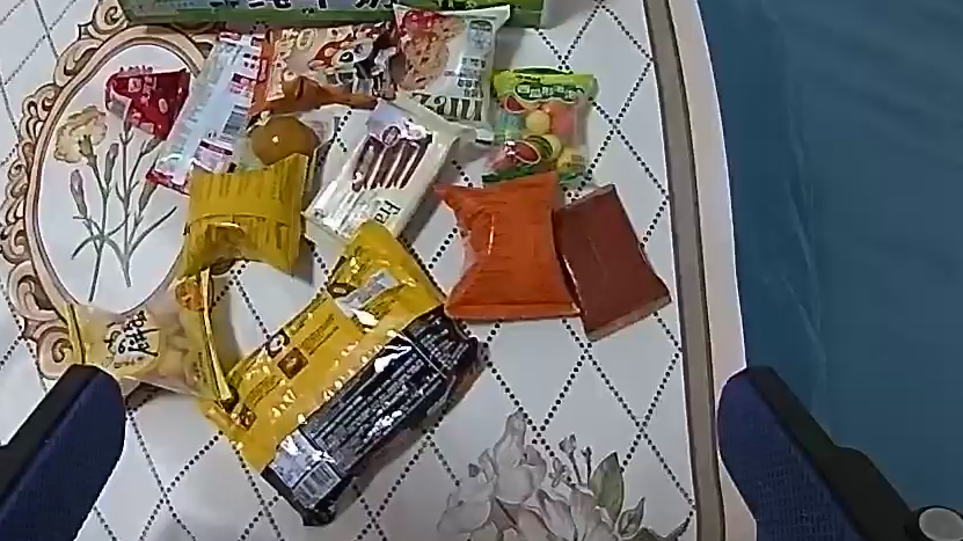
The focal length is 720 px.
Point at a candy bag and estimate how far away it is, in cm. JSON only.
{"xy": [512, 276], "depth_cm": 43.6}
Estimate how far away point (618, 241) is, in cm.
45.9
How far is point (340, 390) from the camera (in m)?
0.412
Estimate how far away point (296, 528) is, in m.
0.400
